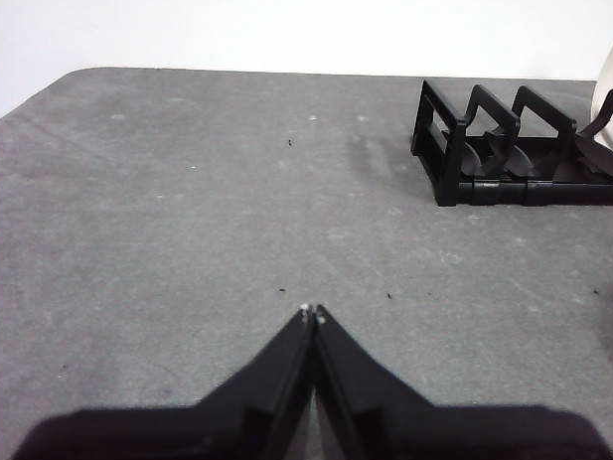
**Question:** Is point <4, 27> located more distant from the camera compared to point <153, 360>? Write 1 for yes and 0 for no.
**Answer:** 1

**Question:** How far off is point <556, 260> from whoever took this picture, in centimeters?
**Answer:** 34.3

**Question:** I wonder if point <419, 238> is further away from the camera than point <281, 14>. Write 1 for yes and 0 for no.
**Answer:** 0

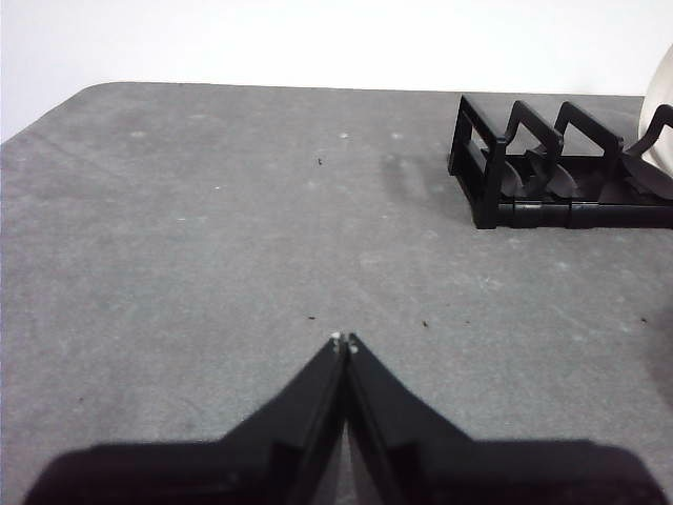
**Question:** Is point <47, 202> located more distant from the camera compared to point <463, 40>? Write 1 for yes and 0 for no.
**Answer:** 0

**Question:** How far off is point <253, 437> from whoever took this picture, in centimeters?
**Answer:** 7.9

**Question:** I wonder if point <453, 113> is further away from the camera than point <127, 425>. Write 1 for yes and 0 for no.
**Answer:** 1

